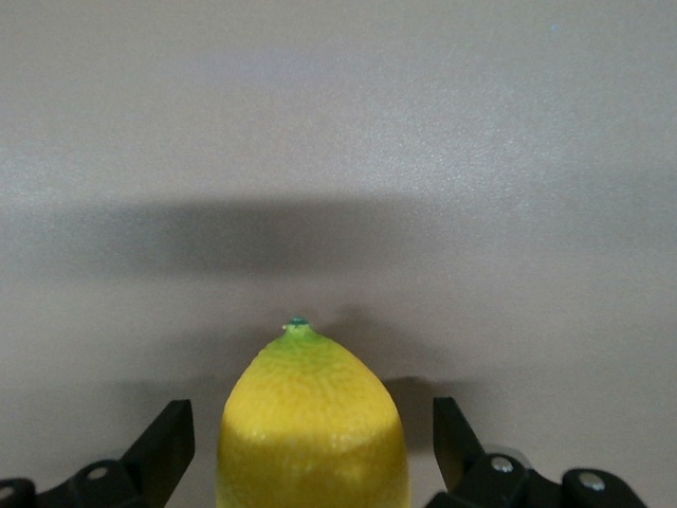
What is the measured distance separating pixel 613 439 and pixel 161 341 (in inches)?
7.27

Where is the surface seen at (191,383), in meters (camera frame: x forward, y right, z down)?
(0.165, -0.061, 0.052)

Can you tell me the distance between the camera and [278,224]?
0.16m

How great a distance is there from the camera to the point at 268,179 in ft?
0.50

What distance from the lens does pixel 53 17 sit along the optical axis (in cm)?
14.9

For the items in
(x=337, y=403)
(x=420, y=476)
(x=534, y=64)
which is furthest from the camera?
(x=420, y=476)

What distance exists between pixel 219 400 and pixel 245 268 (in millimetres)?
56

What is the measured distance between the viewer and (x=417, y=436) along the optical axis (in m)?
0.17

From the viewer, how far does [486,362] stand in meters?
0.16

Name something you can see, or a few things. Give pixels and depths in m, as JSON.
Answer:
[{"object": "lemon", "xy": [312, 397], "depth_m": 0.119}]

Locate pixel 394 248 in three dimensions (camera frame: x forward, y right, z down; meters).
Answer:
(0.155, 0.020, -0.003)

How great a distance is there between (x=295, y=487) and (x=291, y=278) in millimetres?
73

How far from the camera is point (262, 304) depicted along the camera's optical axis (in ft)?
0.52

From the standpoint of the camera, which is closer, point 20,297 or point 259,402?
point 259,402

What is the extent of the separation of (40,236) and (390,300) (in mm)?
140

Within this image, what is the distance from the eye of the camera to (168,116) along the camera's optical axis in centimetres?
15.2

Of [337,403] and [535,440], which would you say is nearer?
[337,403]

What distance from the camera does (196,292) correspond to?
16.0 centimetres
